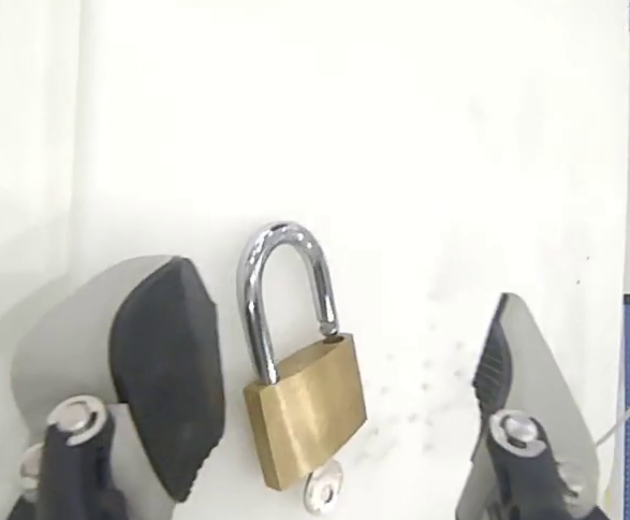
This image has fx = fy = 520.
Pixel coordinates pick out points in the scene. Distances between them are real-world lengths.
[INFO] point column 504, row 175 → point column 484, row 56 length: 0.065 meters
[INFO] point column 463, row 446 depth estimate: 0.259 meters
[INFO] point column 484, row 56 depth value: 0.270 meters
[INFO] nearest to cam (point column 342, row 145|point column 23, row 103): point column 23, row 103
